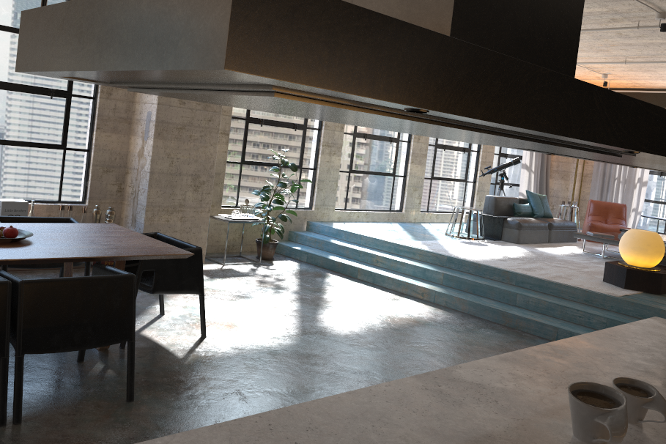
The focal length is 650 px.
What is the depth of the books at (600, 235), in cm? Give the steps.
Endpoints: (586, 232), (614, 237)
Actual size: about 44.0 cm
Size in the image = sqrt((614 - 586)^2 + (237 - 232)^2) = 28 px
Depth = focal length * actual size / size in the image = 650 * 44.0 / 28 = 1021.4 cm
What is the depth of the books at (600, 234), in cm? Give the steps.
Endpoints: (586, 233), (614, 236)
Actual size: about 43.2 cm
Size in the image = sqrt((614 - 586)^2 + (236 - 233)^2) = 28 px
Depth = focal length * actual size / size in the image = 650 * 43.2 / 28 = 1002.9 cm
